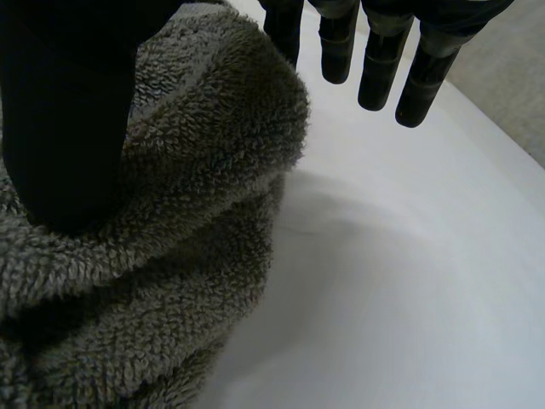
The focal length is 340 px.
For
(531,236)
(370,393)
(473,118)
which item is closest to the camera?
(370,393)

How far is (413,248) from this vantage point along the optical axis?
0.222 meters

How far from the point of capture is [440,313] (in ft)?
0.617

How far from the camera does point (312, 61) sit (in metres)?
0.417

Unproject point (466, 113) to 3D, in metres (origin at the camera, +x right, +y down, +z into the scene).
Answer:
(0.338, -0.151, 0.572)

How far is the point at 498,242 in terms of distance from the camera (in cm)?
27.6

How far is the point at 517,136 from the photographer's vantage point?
1.892 feet

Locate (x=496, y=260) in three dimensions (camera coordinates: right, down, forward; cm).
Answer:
(17.3, 4.5, 25.4)

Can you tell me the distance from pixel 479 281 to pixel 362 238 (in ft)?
0.297

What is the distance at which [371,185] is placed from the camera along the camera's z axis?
0.850ft

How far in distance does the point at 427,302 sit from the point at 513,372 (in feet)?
0.178

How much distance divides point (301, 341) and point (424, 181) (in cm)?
21.7

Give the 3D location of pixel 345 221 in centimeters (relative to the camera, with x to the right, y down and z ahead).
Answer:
(4.8, 1.3, 21.4)

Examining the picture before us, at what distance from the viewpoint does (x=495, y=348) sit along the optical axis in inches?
7.31

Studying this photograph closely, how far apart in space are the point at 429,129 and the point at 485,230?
17.6 cm

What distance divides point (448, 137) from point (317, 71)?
0.189m

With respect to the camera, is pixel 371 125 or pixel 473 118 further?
pixel 473 118

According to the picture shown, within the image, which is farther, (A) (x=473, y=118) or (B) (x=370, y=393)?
(A) (x=473, y=118)

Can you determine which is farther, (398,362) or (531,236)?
(531,236)

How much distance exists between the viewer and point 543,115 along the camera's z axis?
1.788 ft

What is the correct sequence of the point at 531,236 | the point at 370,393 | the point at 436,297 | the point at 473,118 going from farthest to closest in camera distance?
the point at 473,118 → the point at 531,236 → the point at 436,297 → the point at 370,393

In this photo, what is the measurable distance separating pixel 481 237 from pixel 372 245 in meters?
0.126

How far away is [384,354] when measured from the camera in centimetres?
15.4
